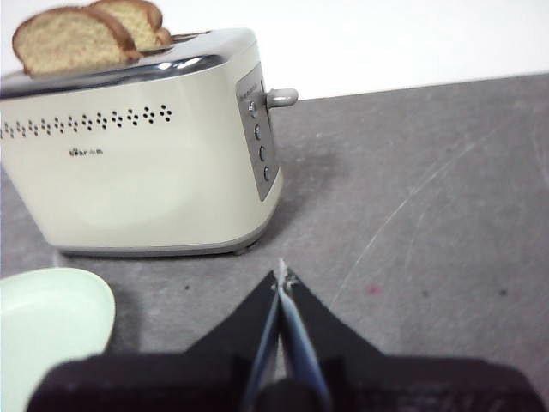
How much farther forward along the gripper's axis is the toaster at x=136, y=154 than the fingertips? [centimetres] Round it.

Around 19 cm

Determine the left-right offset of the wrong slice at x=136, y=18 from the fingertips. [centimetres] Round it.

13 cm left

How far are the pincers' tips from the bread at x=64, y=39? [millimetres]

Around 287 mm

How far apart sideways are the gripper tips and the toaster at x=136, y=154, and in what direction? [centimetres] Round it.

12 cm left

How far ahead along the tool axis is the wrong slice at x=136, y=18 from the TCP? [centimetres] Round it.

Around 28 cm

